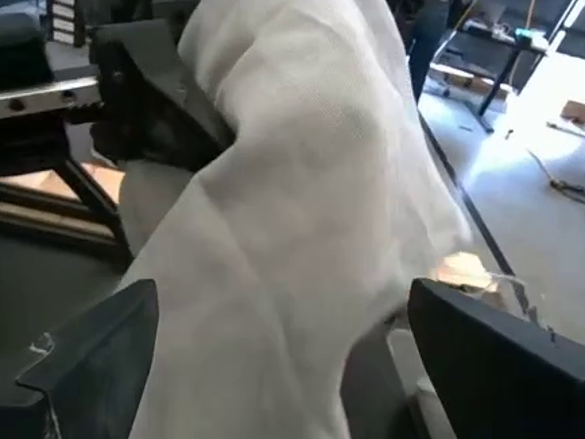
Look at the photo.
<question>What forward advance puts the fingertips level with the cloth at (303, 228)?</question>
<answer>Approximately 3.2 centimetres.</answer>
